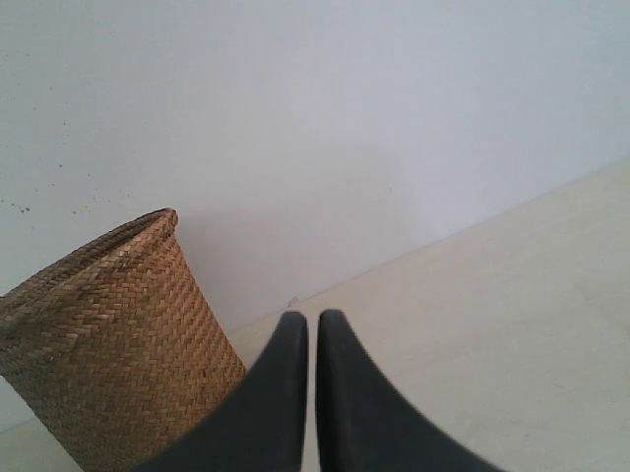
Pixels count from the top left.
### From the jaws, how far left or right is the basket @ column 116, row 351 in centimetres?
18.9 cm to the left

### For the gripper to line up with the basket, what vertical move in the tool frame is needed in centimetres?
22.1 cm down

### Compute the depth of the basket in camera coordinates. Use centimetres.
47.9 cm

